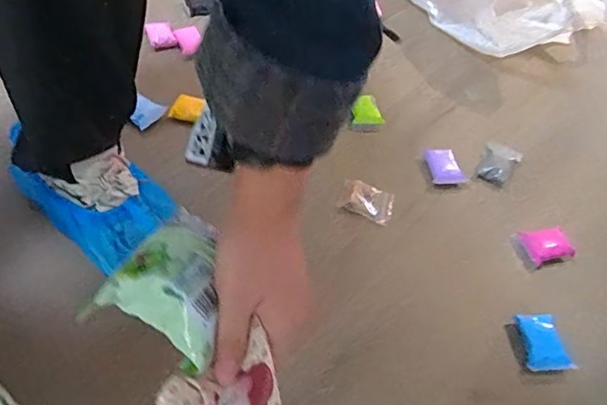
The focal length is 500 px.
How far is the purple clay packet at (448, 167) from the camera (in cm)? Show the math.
Endpoints: (423, 152), (466, 181)
Real size: about 7.7 cm
Apparent size = sqrt((466 - 423)^2 + (181 - 152)^2) = 52 px
Depth = focal length * real size / apparent size = 500 * 7.7 / 52 = 74.0 cm
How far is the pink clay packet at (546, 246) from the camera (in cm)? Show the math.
Endpoints: (525, 250), (567, 237)
Real size: about 6.0 cm
Apparent size = sqrt((567 - 525)^2 + (250 - 237)^2) = 44 px
Depth = focal length * real size / apparent size = 500 * 6.0 / 44 = 68.2 cm
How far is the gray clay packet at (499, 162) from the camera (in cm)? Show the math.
Endpoints: (507, 146), (489, 183)
Real size: about 6.3 cm
Apparent size = sqrt((507 - 489)^2 + (183 - 146)^2) = 41 px
Depth = focal length * real size / apparent size = 500 * 6.3 / 41 = 76.8 cm
